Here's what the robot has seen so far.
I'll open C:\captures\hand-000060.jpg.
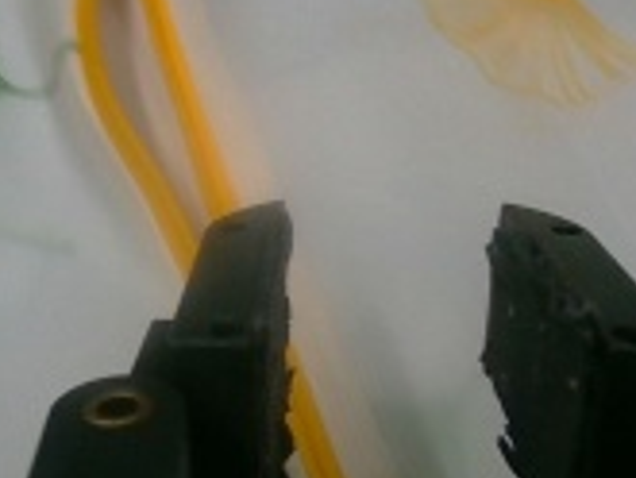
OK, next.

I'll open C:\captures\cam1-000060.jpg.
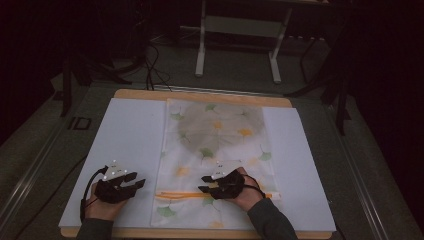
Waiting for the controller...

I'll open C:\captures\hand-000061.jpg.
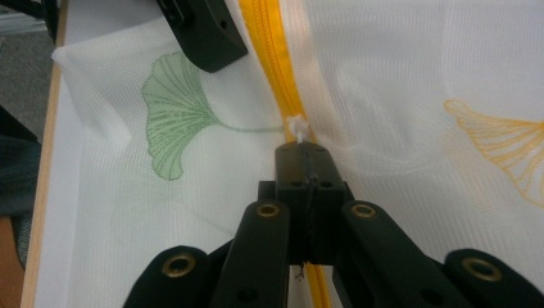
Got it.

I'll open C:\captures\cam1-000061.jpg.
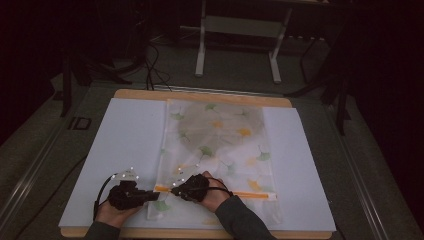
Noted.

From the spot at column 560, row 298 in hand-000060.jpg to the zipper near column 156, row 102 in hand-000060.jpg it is 12.9 cm.
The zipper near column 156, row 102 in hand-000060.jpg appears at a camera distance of 19.0 cm.
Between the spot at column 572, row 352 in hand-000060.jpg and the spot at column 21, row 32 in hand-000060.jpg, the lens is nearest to the spot at column 572, row 352 in hand-000060.jpg.
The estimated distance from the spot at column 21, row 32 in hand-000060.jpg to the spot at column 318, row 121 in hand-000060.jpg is 7.6 cm.
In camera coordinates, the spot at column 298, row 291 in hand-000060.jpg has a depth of 16.6 cm.
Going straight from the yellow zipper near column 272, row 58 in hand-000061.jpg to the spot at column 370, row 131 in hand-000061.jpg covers 5.5 cm.
